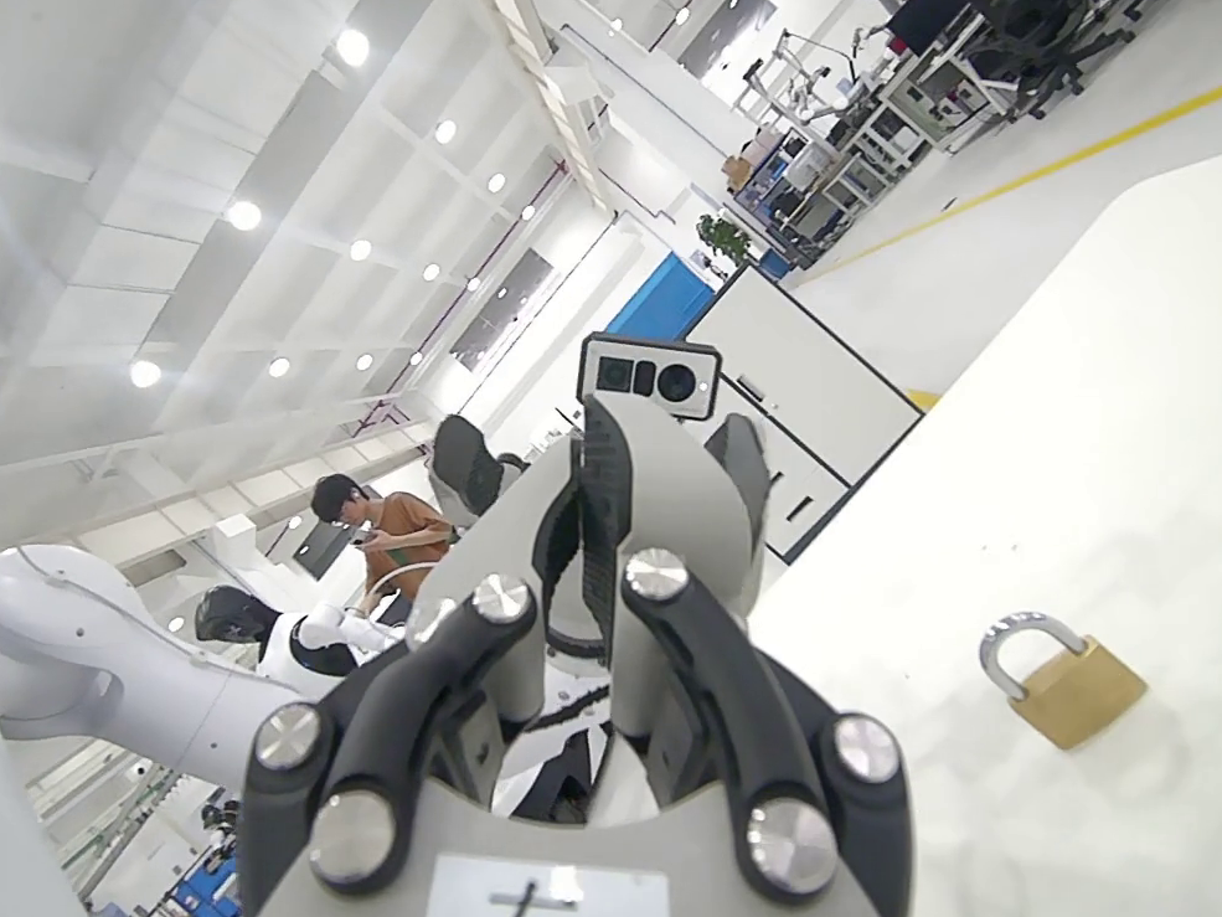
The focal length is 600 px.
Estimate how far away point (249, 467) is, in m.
6.539
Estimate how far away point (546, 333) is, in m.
6.642
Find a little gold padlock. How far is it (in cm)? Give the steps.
Location: (1068, 683)
Opposite edges: (1020, 715), (1086, 636)
Size in the image = √((1086 - 1020)² + (715 - 636)²) = 103 px
Physical size ≈ 4.2 cm
Depth = focal length · physical size / size in the image = 600 · 4.2 / 103 = 24.5 cm
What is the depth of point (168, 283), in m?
4.213
